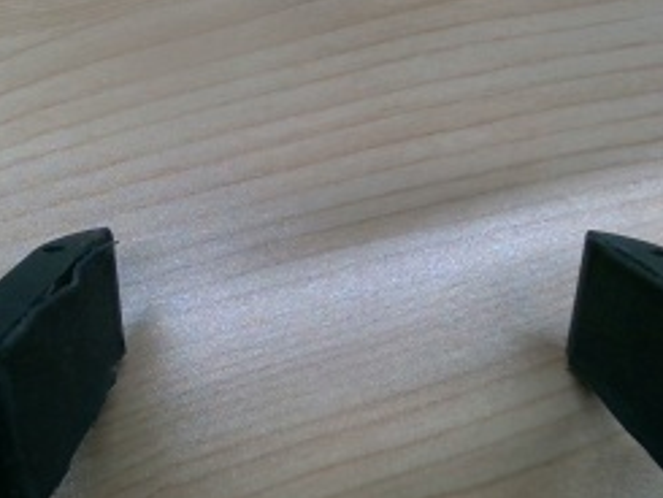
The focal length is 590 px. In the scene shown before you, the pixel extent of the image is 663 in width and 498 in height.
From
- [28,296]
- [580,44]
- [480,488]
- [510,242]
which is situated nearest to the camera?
[28,296]

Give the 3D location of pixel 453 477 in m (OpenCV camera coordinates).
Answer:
(0.019, 0.036, 0.097)

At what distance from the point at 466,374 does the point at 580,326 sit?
2.0 centimetres

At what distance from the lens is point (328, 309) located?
0.354 ft

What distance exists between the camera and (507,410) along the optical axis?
102 millimetres

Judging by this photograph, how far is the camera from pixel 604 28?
0.145 m

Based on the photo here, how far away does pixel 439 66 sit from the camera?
13.6 cm

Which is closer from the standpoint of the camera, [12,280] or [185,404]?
[12,280]

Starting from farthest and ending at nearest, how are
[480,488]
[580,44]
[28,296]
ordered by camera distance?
[580,44], [480,488], [28,296]

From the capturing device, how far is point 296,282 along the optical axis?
0.360 ft

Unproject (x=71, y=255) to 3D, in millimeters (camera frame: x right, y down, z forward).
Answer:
(-36, 1, 78)

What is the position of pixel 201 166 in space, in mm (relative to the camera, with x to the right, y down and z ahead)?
(-27, -17, 120)

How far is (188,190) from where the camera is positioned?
4.61 inches

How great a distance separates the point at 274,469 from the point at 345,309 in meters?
0.030

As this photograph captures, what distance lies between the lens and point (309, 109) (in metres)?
0.128

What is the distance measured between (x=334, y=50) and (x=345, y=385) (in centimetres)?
7.8

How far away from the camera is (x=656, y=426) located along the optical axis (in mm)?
80

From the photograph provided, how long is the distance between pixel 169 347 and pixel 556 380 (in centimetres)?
6.7

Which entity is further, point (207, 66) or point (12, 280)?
point (207, 66)

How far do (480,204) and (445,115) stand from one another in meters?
0.023

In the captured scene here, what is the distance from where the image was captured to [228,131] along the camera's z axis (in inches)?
4.90

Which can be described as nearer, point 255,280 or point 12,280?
point 12,280
